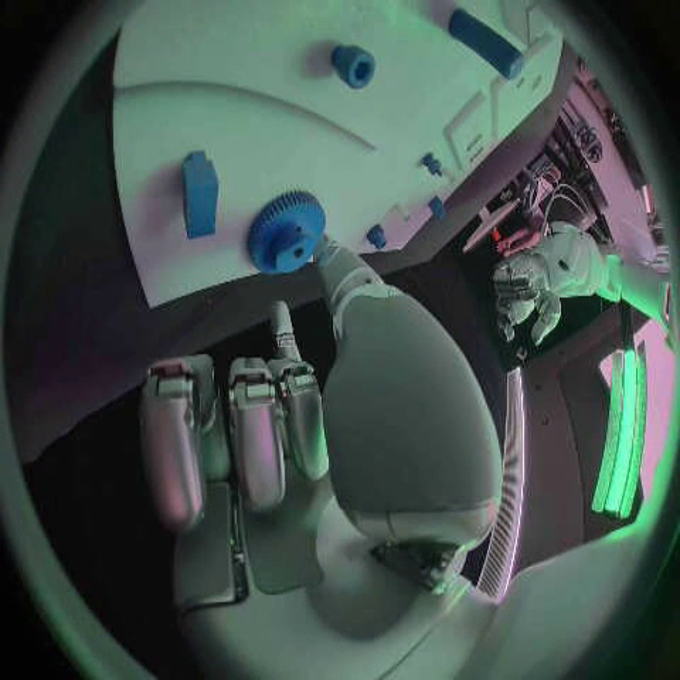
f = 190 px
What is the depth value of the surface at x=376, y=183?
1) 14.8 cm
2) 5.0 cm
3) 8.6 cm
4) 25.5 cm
1
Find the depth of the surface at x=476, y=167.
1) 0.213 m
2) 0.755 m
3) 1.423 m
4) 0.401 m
1
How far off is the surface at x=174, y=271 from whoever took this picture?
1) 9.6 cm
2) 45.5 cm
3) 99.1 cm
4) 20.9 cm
1
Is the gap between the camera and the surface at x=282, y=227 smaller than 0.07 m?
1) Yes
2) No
2
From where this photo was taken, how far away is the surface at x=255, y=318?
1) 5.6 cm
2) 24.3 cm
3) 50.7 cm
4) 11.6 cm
2
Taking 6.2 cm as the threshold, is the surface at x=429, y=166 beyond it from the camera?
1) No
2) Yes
2
